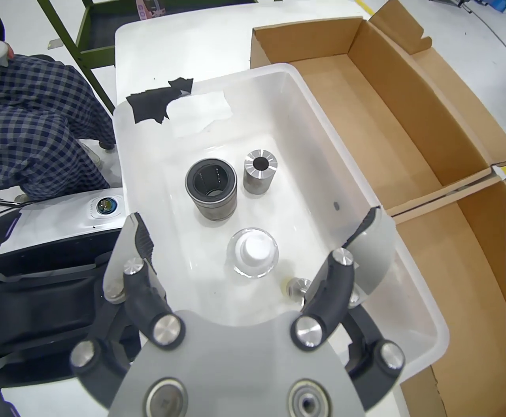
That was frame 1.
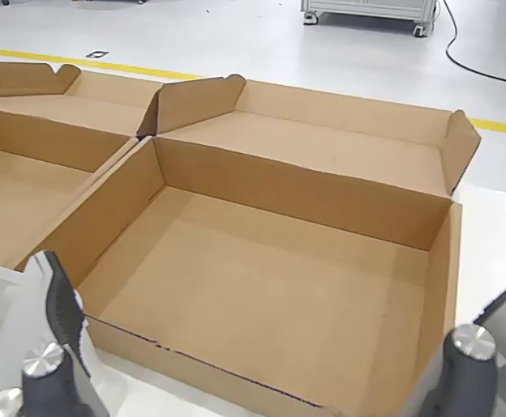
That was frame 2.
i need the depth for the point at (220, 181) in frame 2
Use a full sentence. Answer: The camera is separated from the point at (220, 181) in frame 2 by 44.0 cm.
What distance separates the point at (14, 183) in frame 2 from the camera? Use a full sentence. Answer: Measured from the camera, the point at (14, 183) in frame 2 is 49.5 cm away.
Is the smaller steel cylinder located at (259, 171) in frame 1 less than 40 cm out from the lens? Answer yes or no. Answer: yes
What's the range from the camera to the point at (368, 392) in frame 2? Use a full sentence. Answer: The point at (368, 392) in frame 2 appears at a camera distance of 28.3 cm.
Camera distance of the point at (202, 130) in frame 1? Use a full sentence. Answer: The camera sees the point at (202, 130) in frame 1 at a depth of 24.5 cm.
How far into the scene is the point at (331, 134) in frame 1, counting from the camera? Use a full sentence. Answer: Along the camera's viewing axis, the point at (331, 134) in frame 1 is 17.6 cm out.
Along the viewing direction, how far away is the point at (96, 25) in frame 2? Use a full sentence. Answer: From the lens, the point at (96, 25) in frame 2 is about 297.5 cm away.
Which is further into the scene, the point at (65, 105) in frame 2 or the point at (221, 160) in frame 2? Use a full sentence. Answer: In terms of distance to the camera, between the point at (65, 105) in frame 2 and the point at (221, 160) in frame 2 the larger belongs to the point at (65, 105) in frame 2.
